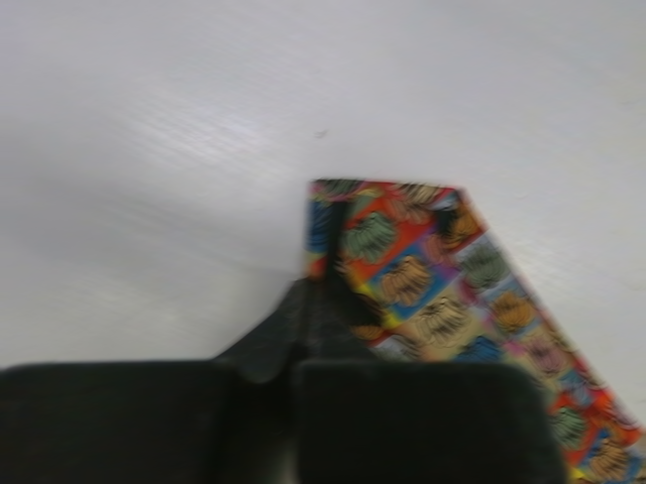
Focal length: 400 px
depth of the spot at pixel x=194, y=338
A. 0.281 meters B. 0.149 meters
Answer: B.
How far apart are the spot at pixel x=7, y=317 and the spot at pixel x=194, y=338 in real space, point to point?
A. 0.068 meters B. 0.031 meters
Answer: A.
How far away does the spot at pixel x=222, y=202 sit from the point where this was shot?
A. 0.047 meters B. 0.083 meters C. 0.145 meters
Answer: C.
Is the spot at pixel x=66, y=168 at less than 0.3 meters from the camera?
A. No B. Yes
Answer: B.
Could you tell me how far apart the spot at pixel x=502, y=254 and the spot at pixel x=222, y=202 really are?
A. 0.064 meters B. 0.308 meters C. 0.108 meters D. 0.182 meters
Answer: C.
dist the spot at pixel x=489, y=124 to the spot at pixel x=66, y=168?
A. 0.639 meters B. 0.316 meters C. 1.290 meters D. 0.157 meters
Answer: D.
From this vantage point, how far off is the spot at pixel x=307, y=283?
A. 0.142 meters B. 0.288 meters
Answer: A.
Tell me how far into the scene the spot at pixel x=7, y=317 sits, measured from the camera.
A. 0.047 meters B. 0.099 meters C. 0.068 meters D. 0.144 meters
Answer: D.
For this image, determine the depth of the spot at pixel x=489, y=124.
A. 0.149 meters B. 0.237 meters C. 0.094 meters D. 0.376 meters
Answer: A.
